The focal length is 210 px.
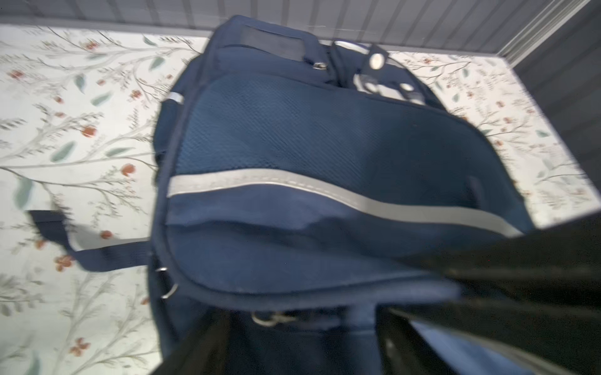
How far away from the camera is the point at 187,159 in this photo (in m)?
0.093

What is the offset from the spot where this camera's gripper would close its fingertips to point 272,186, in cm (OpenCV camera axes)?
(-1.2, -5.1, 0.2)

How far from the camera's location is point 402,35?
1.517 ft

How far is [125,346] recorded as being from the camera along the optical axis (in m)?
0.199

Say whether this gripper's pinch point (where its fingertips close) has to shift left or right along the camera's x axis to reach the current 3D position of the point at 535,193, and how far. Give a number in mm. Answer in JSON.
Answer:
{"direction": "right", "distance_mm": 411}

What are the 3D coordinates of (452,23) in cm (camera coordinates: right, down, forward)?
(32.7, -33.0, 45.4)

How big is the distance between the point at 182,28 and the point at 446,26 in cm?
54.0

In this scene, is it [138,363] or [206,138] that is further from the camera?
[138,363]

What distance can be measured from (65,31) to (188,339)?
48.1cm

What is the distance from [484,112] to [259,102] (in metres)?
0.515

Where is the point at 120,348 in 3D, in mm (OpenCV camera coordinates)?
(-169, 142, 197)

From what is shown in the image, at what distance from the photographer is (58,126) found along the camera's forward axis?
0.263m

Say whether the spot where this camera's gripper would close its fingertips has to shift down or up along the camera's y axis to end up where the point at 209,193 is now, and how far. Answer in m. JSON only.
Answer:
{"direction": "up", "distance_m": 0.048}

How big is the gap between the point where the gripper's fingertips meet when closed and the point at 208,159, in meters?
0.075

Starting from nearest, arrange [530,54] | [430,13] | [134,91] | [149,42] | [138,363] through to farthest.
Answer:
[138,363], [134,91], [149,42], [430,13], [530,54]

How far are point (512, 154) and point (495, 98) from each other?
133 mm

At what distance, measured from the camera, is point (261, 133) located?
10.6 cm

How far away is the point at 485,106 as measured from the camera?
43.4 cm

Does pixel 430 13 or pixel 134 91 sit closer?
pixel 134 91

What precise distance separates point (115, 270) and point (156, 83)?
0.244m

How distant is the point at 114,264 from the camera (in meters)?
0.217

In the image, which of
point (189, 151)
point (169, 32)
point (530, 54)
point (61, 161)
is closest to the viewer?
point (189, 151)

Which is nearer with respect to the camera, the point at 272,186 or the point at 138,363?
the point at 272,186

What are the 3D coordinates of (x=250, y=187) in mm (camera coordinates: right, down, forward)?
(-23, 0, 96)

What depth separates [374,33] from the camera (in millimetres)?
450

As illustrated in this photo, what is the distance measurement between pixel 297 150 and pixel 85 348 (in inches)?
10.44

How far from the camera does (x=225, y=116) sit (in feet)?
0.351
